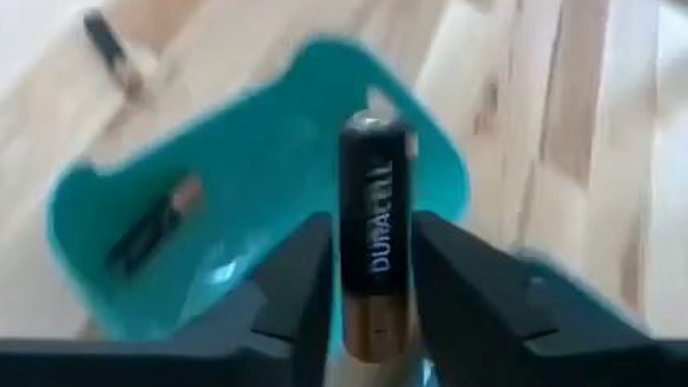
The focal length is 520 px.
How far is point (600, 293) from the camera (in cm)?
30.4
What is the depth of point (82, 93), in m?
0.249
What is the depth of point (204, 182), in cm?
24.3
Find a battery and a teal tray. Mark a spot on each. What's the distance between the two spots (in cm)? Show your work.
Battery: pixel (376, 146), depth: about 9.6 cm
Teal tray: pixel (258, 148), depth: about 26.1 cm
Offset across the image: about 4.5 cm
Depth offset = 26.1 - 9.6 = 16.5 cm
Distance = sqrt(offset across the image^2 + depth offset^2) = sqrt(4.5^2 + 16.5^2) = 17.1 cm
